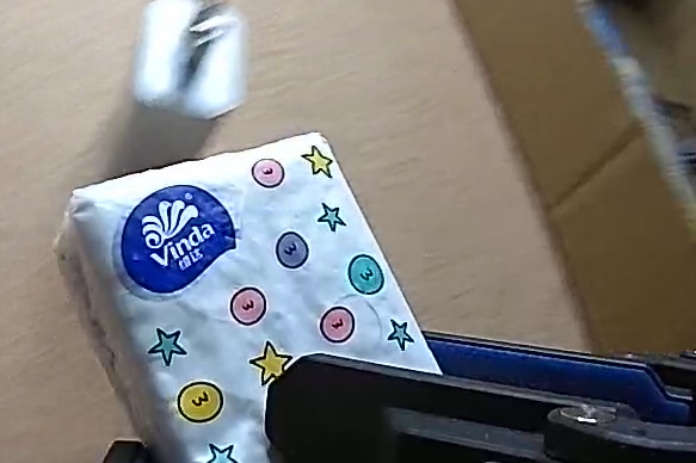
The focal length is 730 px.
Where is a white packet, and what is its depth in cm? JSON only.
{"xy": [208, 273], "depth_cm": 10.7}
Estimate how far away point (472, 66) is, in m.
0.309
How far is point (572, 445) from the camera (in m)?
0.074
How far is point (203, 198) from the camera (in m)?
0.108
